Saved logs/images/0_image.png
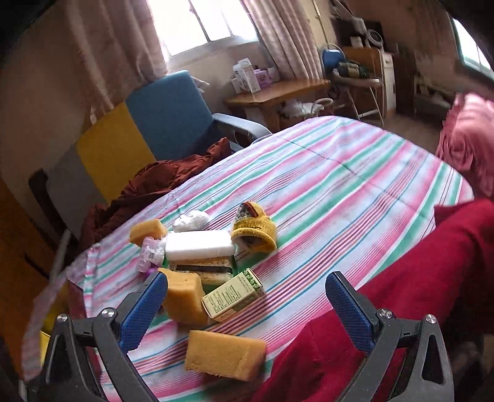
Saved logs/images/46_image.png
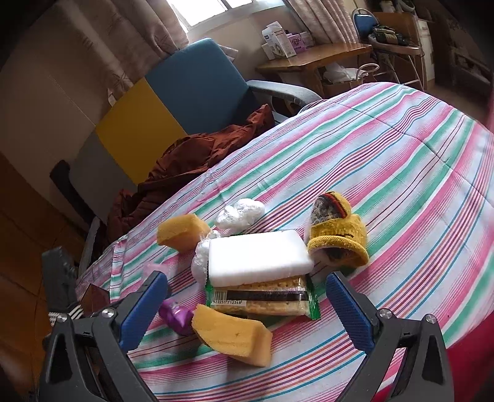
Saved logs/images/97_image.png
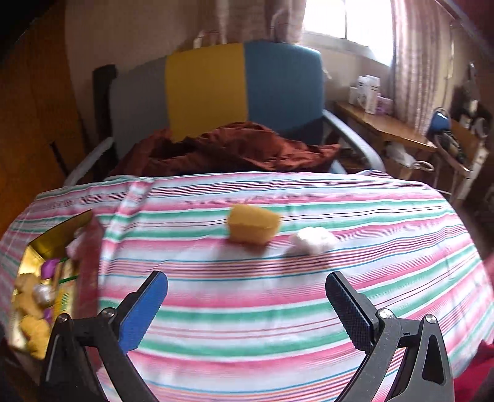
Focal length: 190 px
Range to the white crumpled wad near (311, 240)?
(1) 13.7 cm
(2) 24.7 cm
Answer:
2
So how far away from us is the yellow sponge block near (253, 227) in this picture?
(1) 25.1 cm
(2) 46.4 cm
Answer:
1
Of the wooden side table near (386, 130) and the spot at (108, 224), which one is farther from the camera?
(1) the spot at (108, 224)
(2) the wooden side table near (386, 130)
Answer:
2
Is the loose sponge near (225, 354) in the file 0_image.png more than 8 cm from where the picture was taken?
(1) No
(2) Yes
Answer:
2
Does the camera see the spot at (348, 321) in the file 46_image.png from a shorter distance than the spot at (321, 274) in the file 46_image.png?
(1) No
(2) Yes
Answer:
2
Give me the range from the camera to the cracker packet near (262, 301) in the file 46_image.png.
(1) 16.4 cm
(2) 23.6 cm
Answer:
1
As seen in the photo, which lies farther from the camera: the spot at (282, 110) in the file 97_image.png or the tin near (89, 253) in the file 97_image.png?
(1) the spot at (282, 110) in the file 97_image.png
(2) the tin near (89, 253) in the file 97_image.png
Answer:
1
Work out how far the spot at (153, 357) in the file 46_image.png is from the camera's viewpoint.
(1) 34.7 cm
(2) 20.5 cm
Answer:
2
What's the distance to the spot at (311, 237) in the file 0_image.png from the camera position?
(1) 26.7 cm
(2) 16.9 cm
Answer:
1
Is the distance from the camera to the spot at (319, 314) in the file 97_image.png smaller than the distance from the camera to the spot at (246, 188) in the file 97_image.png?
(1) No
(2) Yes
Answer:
2
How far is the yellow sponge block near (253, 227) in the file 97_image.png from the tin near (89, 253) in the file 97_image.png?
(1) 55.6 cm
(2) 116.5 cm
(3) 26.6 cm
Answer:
3
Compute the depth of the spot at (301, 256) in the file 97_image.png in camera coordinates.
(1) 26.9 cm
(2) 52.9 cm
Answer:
1
